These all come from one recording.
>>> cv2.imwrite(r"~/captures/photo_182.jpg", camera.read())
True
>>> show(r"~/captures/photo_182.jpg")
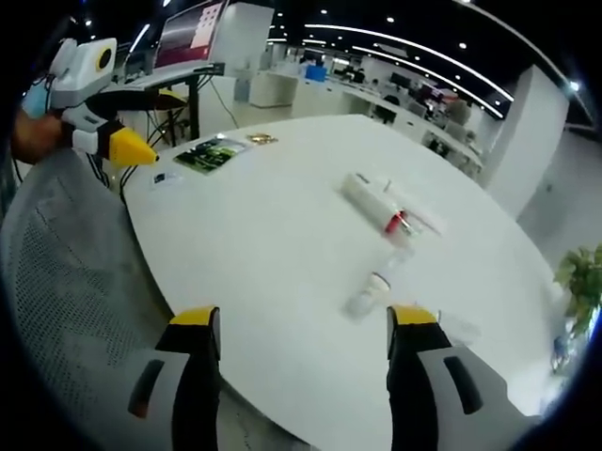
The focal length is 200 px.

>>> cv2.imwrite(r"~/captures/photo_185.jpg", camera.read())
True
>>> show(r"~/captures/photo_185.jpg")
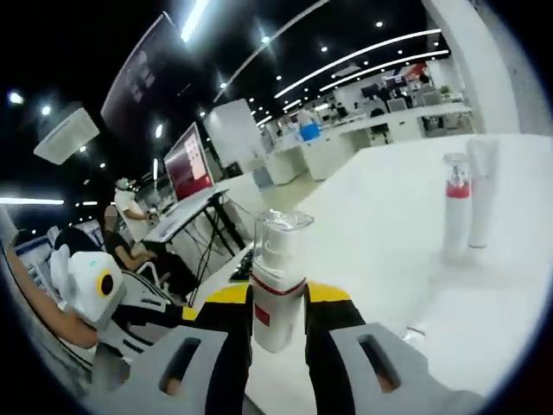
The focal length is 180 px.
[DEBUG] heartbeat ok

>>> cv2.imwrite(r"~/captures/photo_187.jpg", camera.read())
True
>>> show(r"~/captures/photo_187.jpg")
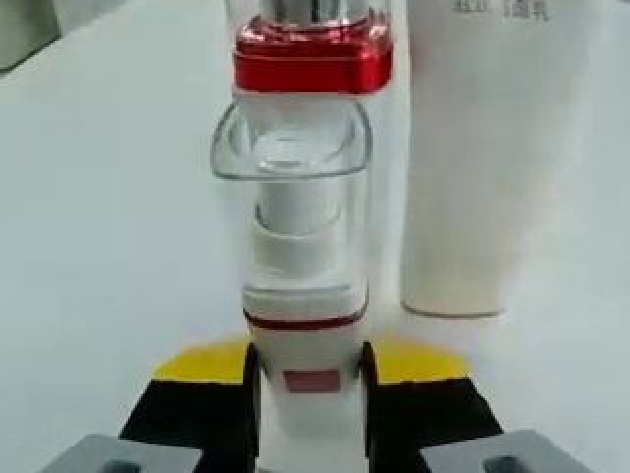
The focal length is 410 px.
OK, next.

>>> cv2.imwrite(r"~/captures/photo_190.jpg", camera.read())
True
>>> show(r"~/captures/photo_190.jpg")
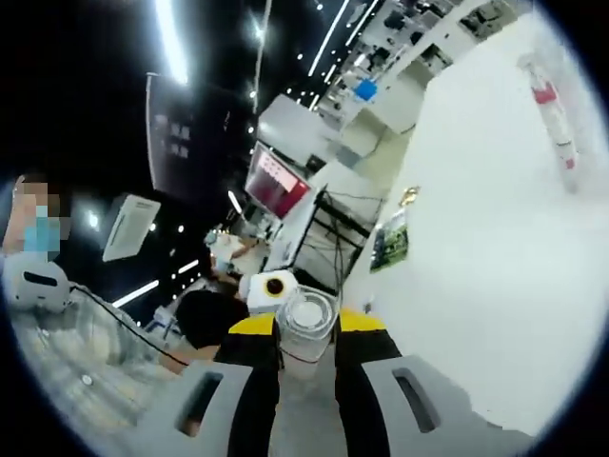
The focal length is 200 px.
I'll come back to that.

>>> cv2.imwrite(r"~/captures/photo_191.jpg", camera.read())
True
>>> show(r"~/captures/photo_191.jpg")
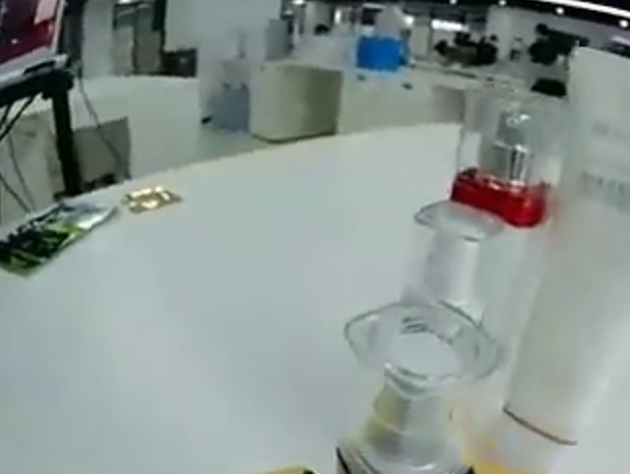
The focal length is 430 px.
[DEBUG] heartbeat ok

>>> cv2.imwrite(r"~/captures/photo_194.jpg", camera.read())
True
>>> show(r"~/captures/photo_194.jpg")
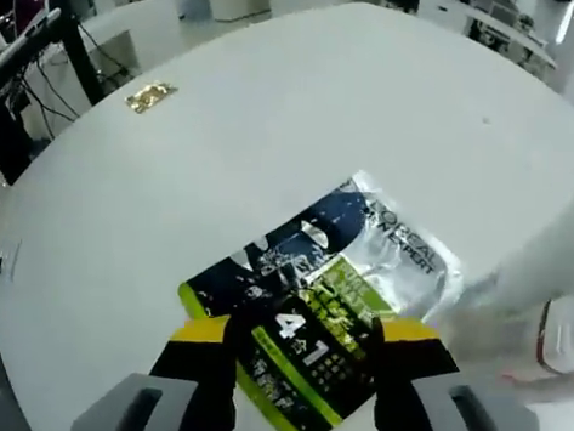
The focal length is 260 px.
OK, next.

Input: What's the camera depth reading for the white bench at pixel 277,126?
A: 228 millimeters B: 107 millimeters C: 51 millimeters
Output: A
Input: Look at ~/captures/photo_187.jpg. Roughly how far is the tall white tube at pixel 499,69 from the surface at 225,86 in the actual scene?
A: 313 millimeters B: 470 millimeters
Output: A
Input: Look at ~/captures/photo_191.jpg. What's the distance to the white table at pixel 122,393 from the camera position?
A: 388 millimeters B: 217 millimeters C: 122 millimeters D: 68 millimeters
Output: B
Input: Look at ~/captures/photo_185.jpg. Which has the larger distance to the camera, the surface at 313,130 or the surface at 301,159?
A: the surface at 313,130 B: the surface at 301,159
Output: B
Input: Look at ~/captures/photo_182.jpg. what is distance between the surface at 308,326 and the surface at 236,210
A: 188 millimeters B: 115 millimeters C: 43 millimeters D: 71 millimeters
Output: A
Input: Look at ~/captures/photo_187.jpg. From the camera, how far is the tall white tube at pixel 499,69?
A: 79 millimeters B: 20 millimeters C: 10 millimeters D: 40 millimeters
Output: A
